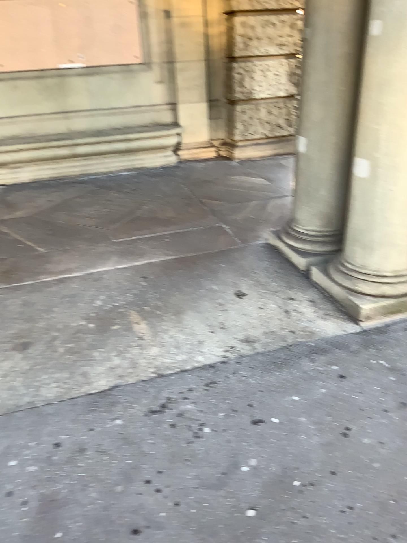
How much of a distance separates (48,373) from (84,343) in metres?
0.28

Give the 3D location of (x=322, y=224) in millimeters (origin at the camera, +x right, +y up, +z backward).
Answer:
(845, 288, -3178)

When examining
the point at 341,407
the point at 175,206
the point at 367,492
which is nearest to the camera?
the point at 367,492

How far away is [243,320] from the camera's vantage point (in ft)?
8.85

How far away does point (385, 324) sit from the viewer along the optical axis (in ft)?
8.46

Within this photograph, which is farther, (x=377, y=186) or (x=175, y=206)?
(x=175, y=206)

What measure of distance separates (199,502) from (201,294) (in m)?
1.49

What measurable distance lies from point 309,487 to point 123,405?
90 centimetres

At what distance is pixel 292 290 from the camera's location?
2.98 metres

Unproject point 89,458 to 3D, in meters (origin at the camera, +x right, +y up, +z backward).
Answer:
(-0.47, -0.79, -1.85)

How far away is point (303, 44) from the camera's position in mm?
2832

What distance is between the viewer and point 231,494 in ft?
5.52

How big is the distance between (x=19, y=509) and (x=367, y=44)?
8.57 ft

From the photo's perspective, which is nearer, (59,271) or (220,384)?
(220,384)

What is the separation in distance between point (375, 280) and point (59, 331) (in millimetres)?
1868

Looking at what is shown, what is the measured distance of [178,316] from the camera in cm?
277

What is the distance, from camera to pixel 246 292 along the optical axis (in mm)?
2977

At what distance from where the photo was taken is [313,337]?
2520 mm

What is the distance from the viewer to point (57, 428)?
200 centimetres

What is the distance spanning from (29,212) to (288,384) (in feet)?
11.4

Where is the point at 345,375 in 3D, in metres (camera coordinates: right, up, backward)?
(0.71, -0.55, -2.23)

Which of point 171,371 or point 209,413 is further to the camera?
point 171,371

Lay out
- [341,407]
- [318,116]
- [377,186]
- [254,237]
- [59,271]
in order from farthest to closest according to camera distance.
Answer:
1. [254,237]
2. [59,271]
3. [318,116]
4. [377,186]
5. [341,407]
